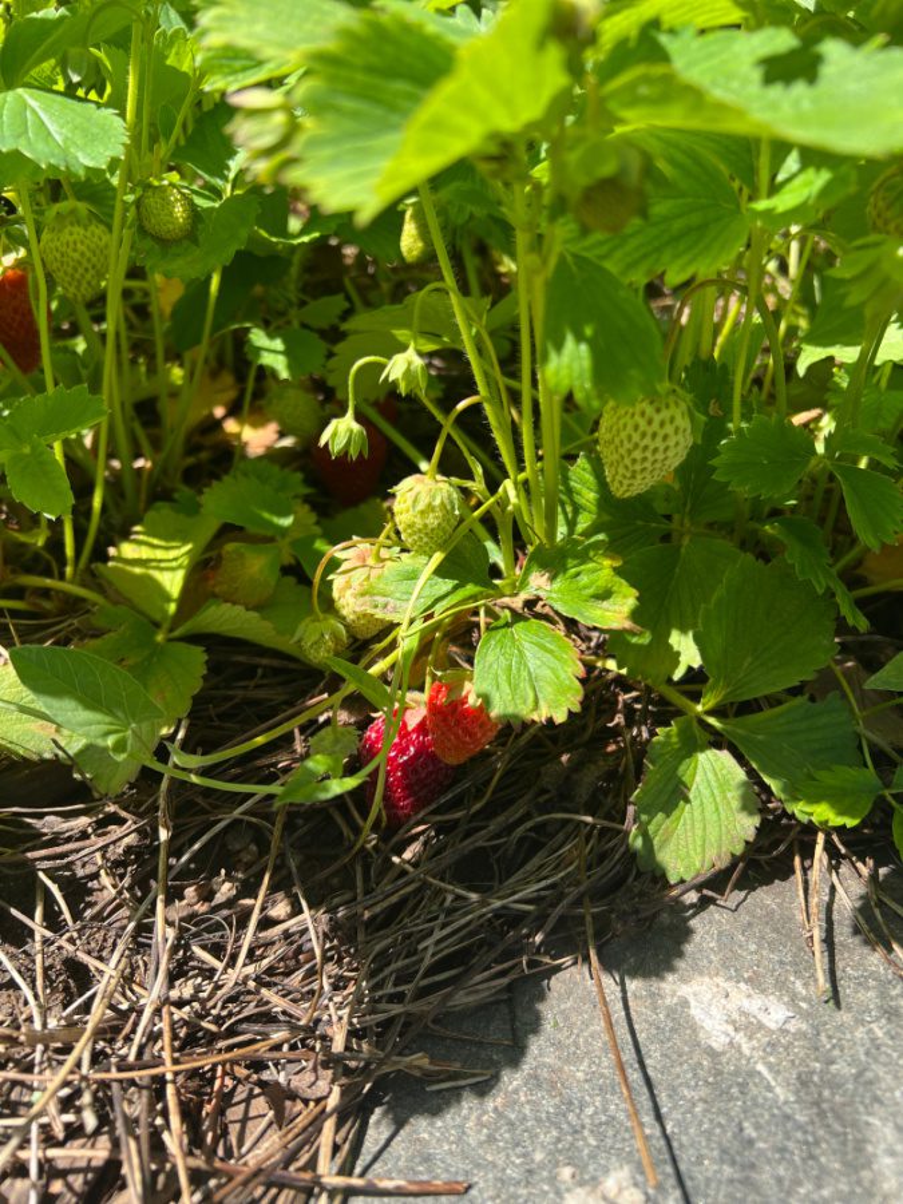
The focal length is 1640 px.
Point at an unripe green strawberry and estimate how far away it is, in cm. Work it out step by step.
Position in the image: (644, 442)
Edge pixels: (609, 486), (680, 395)
Span in pixels = sqrt((680 - 609)**2 + (486 - 395)**2) = 115 px
Real span ~ 2.7 cm
Depth = focal length * real span / span in pixels = 1640 * 2.7 / 115 = 38.5 cm
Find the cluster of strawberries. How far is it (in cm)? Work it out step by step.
Position in the image: (427, 749)
Edge pixels: (371, 801), (474, 694)
Span in pixels = sqrt((474 - 371)**2 + (801 - 694)**2) = 149 px
Real span ~ 3.8 cm
Depth = focal length * real span / span in pixels = 1640 * 3.8 / 149 = 41.8 cm
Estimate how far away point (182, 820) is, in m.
0.43
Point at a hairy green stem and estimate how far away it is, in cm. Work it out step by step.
Position in the image: (46, 352)
Edge pixels: (22, 181), (72, 579)
Span in pixels = sqrt((72 - 22)**2 + (579 - 181)**2) = 401 px
Real span ~ 10.9 cm
Depth = focal length * real span / span in pixels = 1640 * 10.9 / 401 = 44.6 cm
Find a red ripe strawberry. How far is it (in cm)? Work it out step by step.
Position in the image: (406, 767)
Edge pixels: (406, 712), (411, 816)
Span in pixels = sqrt((411 - 406)**2 + (816 - 712)**2) = 104 px
Real span ~ 2.7 cm
Depth = focal length * real span / span in pixels = 1640 * 2.7 / 104 = 42.6 cm
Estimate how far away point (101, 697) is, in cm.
39.4
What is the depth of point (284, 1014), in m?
0.39
